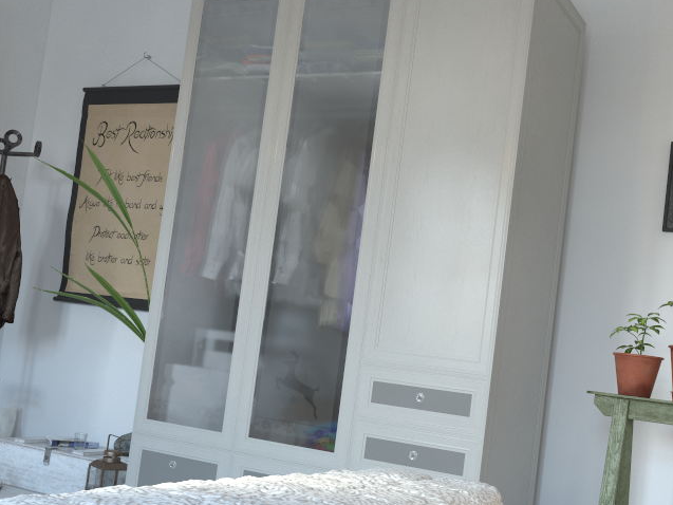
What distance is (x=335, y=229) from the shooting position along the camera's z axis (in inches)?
236

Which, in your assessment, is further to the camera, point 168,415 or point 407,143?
point 168,415

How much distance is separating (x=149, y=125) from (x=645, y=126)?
2439mm

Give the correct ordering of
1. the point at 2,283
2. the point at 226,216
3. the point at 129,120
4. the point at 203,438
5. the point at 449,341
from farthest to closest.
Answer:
the point at 226,216
the point at 129,120
the point at 2,283
the point at 203,438
the point at 449,341

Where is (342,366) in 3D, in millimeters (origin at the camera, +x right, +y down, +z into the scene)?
(42, 753, 6177)

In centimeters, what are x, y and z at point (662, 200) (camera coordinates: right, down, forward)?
(124, -20, 352)

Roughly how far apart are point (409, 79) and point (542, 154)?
54cm

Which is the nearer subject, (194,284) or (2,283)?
(2,283)

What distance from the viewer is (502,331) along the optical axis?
303 centimetres

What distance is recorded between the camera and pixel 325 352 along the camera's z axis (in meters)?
6.00

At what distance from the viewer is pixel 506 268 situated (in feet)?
9.95

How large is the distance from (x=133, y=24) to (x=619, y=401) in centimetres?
327

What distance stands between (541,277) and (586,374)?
474mm

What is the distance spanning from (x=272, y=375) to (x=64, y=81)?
86.1 inches

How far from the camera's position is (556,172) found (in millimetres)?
3447

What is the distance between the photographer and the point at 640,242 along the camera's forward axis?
3.53m

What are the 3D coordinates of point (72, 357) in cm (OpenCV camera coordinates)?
(-136, 54, 485)

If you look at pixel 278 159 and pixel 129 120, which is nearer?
pixel 278 159

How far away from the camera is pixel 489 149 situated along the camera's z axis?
122 inches

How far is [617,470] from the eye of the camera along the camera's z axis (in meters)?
2.91

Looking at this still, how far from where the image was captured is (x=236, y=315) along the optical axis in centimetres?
684

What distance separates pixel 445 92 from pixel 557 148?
0.52m

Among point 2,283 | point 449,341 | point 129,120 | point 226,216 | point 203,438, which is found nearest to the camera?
point 449,341
